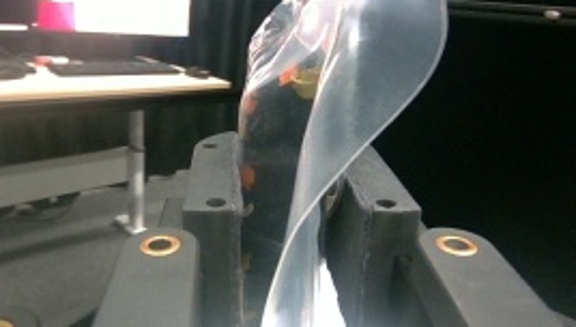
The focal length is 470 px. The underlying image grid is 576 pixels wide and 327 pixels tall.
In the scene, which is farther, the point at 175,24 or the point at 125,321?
the point at 175,24

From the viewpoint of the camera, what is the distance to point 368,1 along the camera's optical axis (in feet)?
0.282

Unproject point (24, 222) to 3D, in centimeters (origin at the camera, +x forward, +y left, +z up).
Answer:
(197.5, 117.6, -26.3)

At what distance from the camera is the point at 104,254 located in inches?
71.48

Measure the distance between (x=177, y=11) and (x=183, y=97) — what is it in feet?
2.188

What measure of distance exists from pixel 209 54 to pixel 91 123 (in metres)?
0.722

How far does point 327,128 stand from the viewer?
0.280 ft

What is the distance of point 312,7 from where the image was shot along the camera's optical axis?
0.097 metres

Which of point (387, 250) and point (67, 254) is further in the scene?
point (67, 254)

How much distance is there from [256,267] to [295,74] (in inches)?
1.60

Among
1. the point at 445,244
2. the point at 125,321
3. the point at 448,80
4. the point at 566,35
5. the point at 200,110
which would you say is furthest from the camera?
the point at 200,110

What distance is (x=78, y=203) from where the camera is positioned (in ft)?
7.313

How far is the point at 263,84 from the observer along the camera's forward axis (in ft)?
0.322

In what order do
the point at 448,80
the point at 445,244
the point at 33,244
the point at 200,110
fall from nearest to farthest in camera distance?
the point at 445,244
the point at 448,80
the point at 33,244
the point at 200,110

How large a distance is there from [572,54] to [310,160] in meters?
1.178

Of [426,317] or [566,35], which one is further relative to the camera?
[566,35]

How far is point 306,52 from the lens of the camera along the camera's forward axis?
0.094 metres

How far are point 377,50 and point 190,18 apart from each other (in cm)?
190.5

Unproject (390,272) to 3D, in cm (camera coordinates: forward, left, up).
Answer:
(8.5, -1.8, -2.0)

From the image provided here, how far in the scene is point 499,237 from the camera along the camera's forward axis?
1.189 meters

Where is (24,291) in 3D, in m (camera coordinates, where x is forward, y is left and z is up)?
(1.532, 0.920, -0.446)

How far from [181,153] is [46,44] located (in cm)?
106.9

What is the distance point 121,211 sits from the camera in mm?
2205
